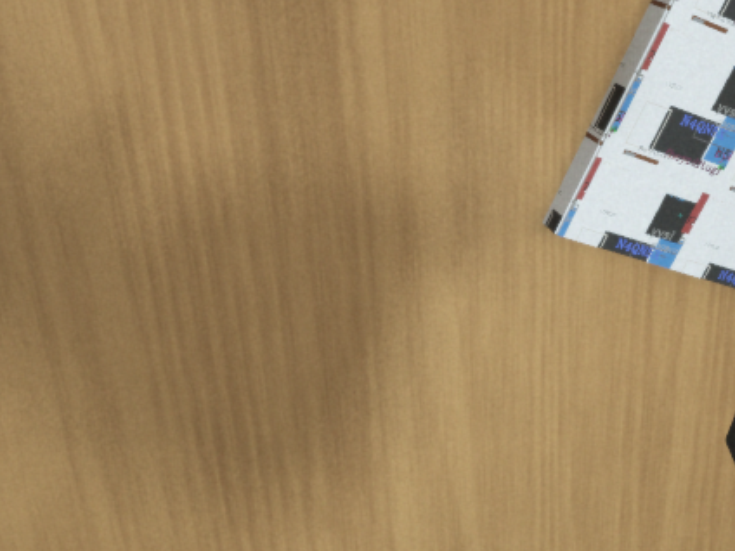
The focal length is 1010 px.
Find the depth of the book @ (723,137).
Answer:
The depth is 41.4 centimeters.
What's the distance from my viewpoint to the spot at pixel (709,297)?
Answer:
46.5 centimeters, roughly.
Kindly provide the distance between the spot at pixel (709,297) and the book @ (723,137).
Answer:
Looks like 8.3 centimeters.
